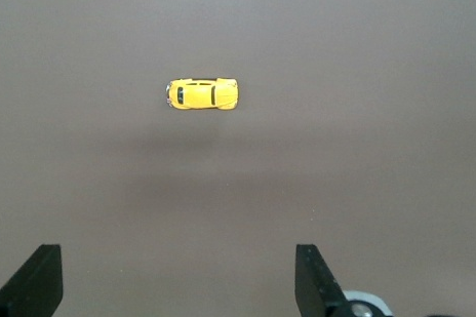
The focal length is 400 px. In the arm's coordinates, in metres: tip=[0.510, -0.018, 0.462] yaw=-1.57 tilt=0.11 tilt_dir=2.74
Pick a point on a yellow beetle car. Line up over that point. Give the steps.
Yellow beetle car: pixel (185, 92)
Where the gripper would land: (211, 86)
Offset right in the image ≈ -0.039 m
Offset up in the image ≈ -0.008 m
Image right, in the arm's axes = (cos(yaw), sin(yaw)) = (cos(-1.57), sin(-1.57)) = (0.001, -1.000)
Image up, in the arm's axes = (-sin(yaw), cos(yaw)) = (1.000, 0.001)
Move = offset right × image right + offset up × image up = -0.039 × (0.001, -1.000) + (-0.008) × (1.000, 0.001) = (-0.008, 0.039) m
Goal = tip + move = (0.510, -0.018) + (-0.008, 0.039) = (0.502, 0.021) m
Length of the move = √((-0.008)² + 0.039²) = 0.040 m
Already lined up (within 0.02 m)? 0.040 ≥ 0.02, so no
